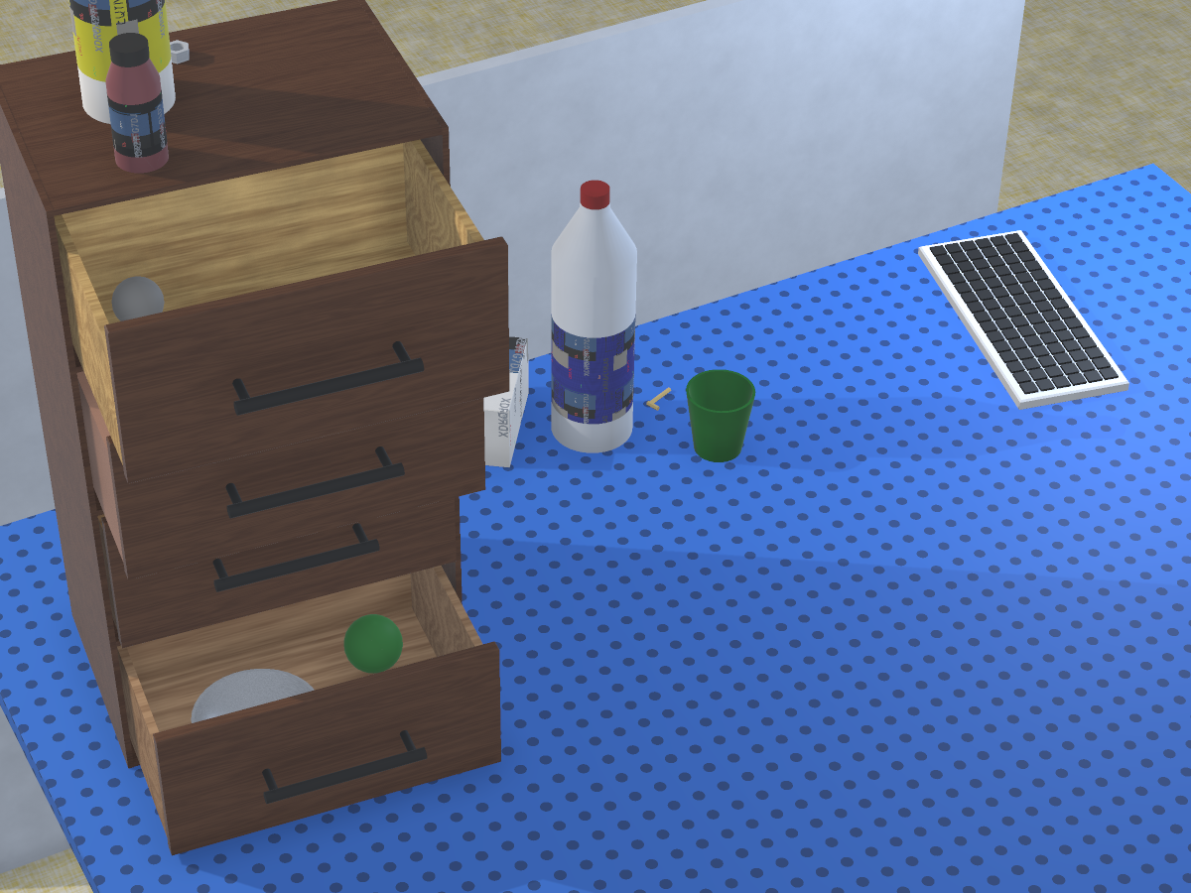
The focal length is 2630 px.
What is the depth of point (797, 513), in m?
2.746
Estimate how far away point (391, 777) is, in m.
2.415
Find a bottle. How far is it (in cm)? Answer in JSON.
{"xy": [593, 326], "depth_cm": 270.8}
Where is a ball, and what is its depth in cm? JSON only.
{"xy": [137, 299], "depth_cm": 216.3}
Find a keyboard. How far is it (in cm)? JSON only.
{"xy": [1022, 319], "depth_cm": 297.9}
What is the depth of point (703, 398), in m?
2.815
